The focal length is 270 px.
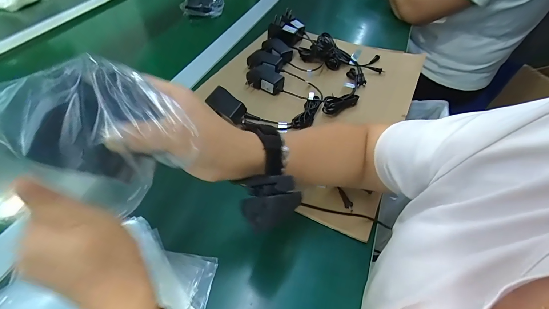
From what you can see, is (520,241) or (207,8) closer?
(520,241)

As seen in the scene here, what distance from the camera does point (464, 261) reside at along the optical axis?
18.0cm

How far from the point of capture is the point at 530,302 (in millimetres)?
147

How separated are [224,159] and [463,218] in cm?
18.8

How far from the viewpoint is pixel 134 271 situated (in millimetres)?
188

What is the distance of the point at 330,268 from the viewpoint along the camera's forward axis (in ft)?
1.101

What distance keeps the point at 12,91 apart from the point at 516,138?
328 millimetres

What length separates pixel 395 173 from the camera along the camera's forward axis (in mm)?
279

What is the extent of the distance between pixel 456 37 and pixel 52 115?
96.3 centimetres

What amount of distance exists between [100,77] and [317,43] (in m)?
0.536

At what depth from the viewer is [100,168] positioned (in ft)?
0.622

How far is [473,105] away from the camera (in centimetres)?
95.1

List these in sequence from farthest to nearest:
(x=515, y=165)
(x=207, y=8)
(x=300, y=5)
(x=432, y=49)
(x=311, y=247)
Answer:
(x=300, y=5), (x=432, y=49), (x=207, y=8), (x=311, y=247), (x=515, y=165)

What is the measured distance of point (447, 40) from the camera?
2.627 feet

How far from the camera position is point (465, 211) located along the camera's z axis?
0.196m

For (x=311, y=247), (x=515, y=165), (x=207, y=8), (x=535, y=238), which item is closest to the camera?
(x=535, y=238)

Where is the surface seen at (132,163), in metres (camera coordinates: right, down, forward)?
(-0.104, 0.006, 0.197)

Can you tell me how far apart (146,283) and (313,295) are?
20.1cm

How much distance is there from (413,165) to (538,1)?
0.759m

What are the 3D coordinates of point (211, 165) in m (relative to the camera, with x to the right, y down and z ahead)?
(-0.053, 0.009, 0.223)

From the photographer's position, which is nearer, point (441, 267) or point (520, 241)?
point (520, 241)

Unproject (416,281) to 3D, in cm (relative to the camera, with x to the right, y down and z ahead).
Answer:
(10.8, 9.6, 20.3)

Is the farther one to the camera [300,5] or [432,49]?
[300,5]
